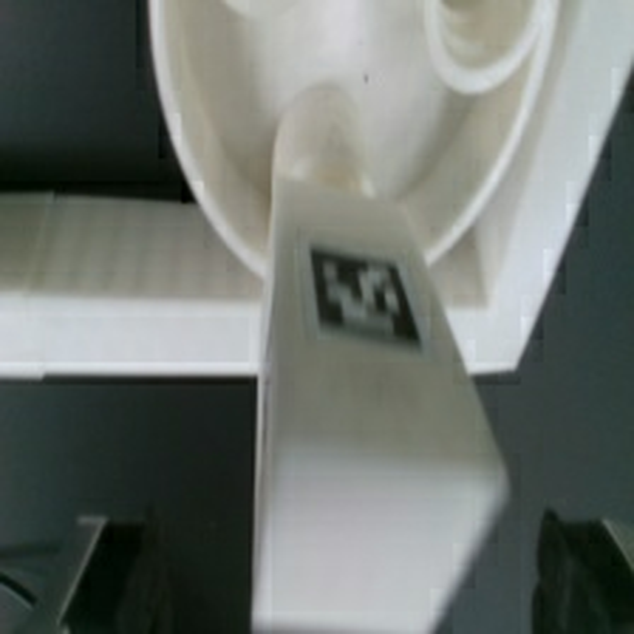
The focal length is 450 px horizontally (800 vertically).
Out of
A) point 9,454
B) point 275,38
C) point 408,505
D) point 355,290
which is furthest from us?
point 9,454

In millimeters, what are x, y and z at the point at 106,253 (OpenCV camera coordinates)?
(-72, -11, 149)

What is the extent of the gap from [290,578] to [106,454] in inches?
6.73

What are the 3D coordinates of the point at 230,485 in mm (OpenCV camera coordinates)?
(-48, 52, 237)

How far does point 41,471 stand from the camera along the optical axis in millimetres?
218

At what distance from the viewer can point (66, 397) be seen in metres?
0.200

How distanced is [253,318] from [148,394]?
0.260ft

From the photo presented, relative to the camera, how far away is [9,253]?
0.144 metres

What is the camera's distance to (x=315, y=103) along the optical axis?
0.139 m

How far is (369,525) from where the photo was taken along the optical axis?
71 millimetres

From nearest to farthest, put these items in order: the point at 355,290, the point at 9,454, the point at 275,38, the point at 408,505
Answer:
the point at 408,505 < the point at 355,290 < the point at 275,38 < the point at 9,454

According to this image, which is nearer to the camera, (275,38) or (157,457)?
(275,38)

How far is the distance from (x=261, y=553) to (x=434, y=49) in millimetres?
84

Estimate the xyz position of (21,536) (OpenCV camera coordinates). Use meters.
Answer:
(-0.159, 0.067, 0.237)

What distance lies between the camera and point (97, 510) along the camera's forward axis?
234mm

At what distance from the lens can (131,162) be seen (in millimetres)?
156

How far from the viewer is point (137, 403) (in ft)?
0.672

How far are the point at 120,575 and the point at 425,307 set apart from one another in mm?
62

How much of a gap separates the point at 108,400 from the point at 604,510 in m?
0.289

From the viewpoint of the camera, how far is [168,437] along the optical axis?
216 mm

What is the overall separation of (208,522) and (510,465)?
17.0 cm

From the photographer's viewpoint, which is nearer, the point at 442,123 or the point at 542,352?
the point at 442,123

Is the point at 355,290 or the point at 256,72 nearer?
the point at 355,290
